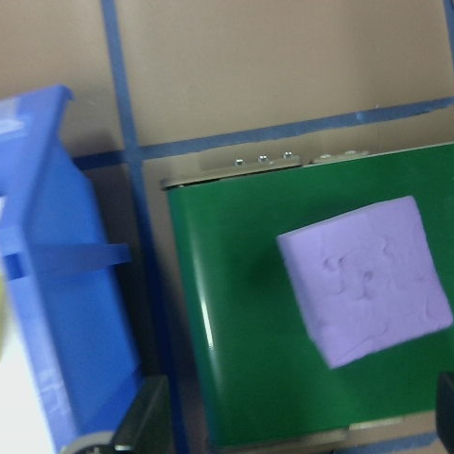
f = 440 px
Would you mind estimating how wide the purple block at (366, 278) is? Best guess: 68 millimeters.
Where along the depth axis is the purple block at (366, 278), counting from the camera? 206 millimeters or so.
